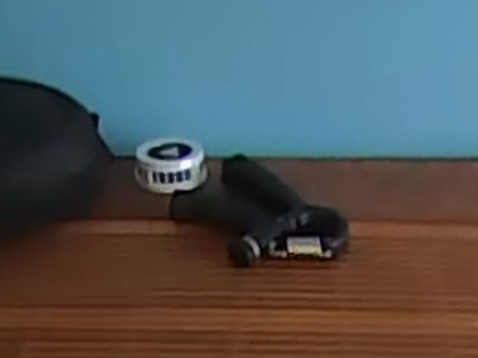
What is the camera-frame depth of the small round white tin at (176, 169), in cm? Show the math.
Opposite edges: (134, 168), (207, 168)
True span across the line of sight ≈ 6.4 cm
Apparent span = 207 - 134 = 73 px
Focal length ≈ 1080 px
Depth = focal length × true span / apparent span = 1080 × 6.4 / 73 = 94.7 cm
